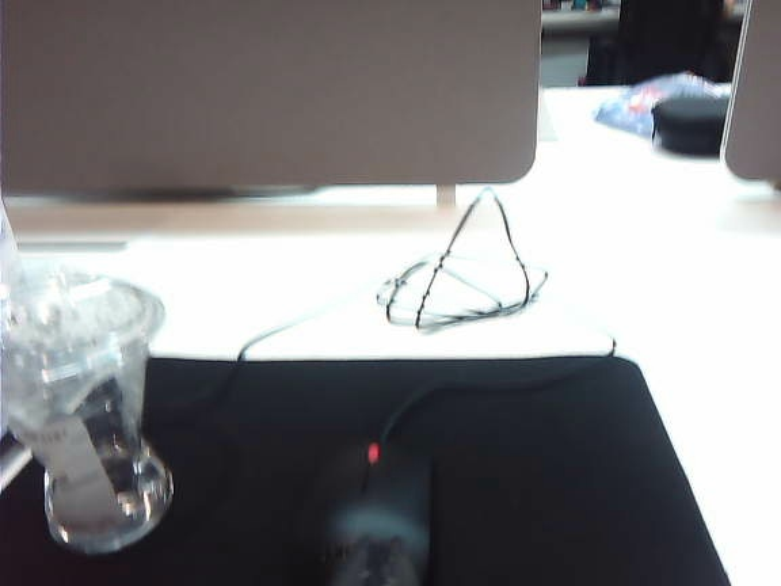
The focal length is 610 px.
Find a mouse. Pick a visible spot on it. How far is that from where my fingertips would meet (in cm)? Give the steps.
Where the fingertips would meet: at (384, 563), depth ~ 9.6 cm
Mouse: at (372, 489), depth ~ 27.8 cm
Forward = object depth - fingertip depth = 27.8 - 9.6 = 18.2 cm
Right of the fingertips ~ -2.2 cm
Down from the fingertips ~ 3.7 cm
Straight-line distance = sqrt(forward**2 + right**2 + down**2) = sqrt(18.2**2 + (-2.2)**2 + 3.7**2) = 18.7 cm
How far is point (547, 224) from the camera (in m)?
0.65
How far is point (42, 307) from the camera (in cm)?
27.3
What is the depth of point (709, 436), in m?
0.35
